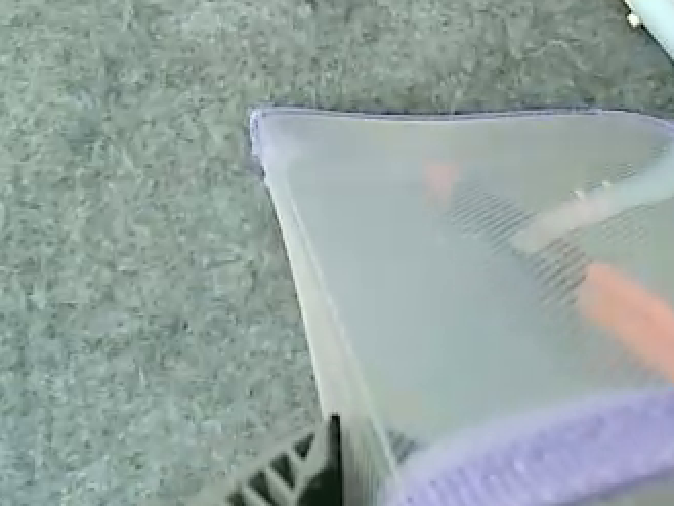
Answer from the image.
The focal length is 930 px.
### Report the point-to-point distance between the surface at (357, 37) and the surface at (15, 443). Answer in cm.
13.8cm.

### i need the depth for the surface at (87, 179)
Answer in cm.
25.3cm.

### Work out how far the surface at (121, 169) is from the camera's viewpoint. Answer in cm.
25.3cm.

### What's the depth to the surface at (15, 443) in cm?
24.4cm.

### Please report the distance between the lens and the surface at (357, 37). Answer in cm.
25.5cm.

